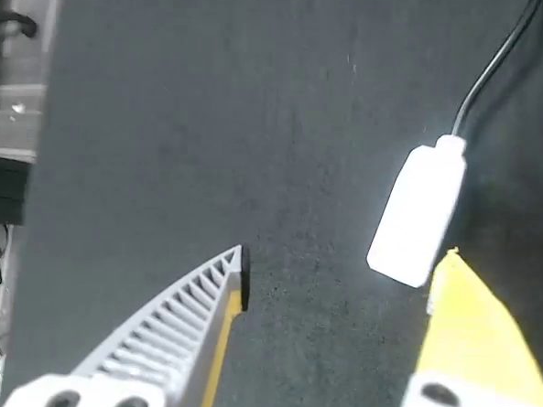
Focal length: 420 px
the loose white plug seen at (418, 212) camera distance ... 0.15 meters
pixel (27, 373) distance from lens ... 0.27 meters
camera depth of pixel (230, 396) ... 0.20 meters
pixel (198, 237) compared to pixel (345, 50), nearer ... pixel (345, 50)
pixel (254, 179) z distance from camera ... 0.20 meters
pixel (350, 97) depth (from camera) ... 0.18 meters
